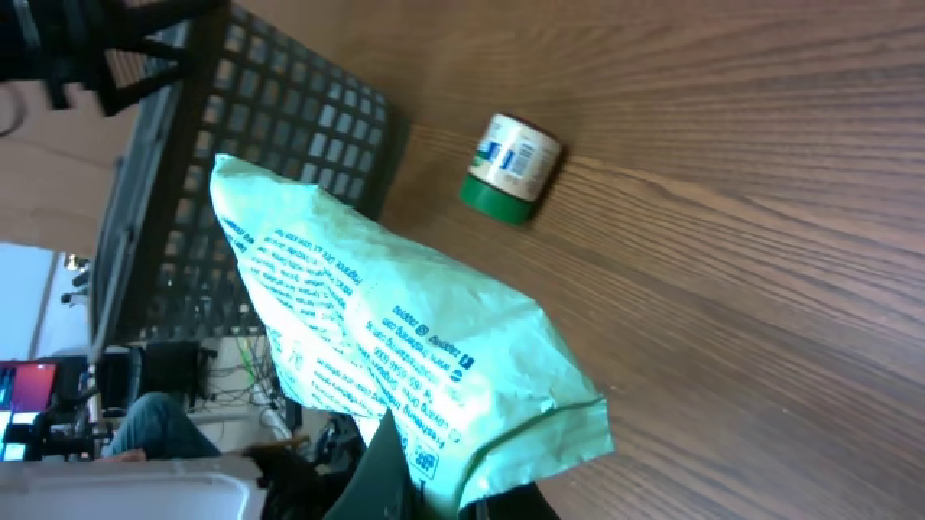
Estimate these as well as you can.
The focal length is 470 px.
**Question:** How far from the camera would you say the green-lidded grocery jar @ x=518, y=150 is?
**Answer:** ~39.1 cm

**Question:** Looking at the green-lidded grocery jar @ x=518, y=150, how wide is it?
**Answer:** ~6.4 cm

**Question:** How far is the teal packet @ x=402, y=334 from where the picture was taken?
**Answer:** ~8.1 cm

